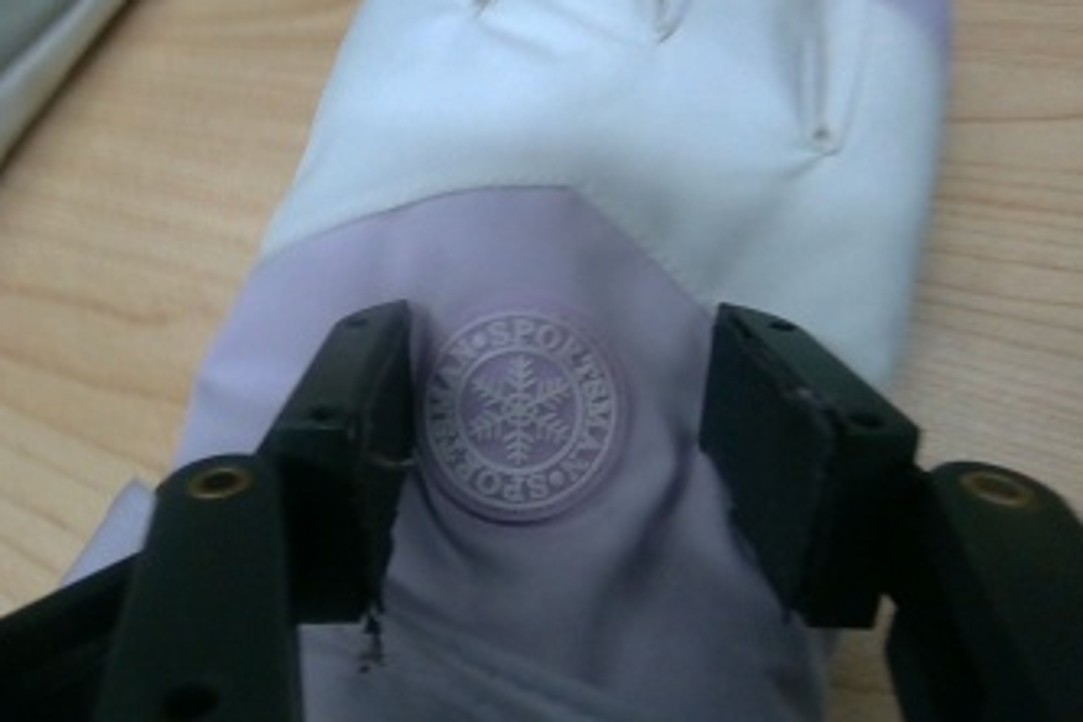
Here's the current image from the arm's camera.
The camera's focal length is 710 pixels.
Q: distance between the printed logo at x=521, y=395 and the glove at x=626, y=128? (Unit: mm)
Approximately 46 millimetres.
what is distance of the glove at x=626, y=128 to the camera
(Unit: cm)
Estimated at 11.0 centimetres.
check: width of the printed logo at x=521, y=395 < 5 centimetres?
yes
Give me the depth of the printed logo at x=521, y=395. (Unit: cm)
Estimated at 9.7 centimetres.
